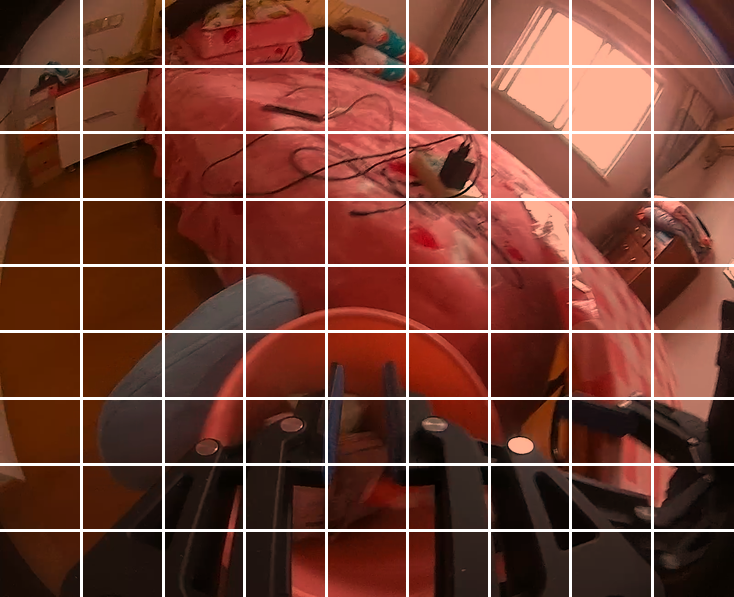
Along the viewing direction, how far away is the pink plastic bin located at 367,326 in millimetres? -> Around 211 millimeters.
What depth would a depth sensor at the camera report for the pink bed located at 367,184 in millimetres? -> Close to 392 millimeters.
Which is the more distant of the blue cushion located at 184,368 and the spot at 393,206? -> It would be the spot at 393,206.
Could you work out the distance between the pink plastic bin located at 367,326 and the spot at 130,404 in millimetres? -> roughly 186 millimeters
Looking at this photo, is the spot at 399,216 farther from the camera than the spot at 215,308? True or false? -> True.
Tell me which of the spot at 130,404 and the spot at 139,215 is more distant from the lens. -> The spot at 139,215 is further away.
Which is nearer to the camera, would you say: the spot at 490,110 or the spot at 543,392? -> It's the spot at 543,392.
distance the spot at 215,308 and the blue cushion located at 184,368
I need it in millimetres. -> approx 53 millimeters
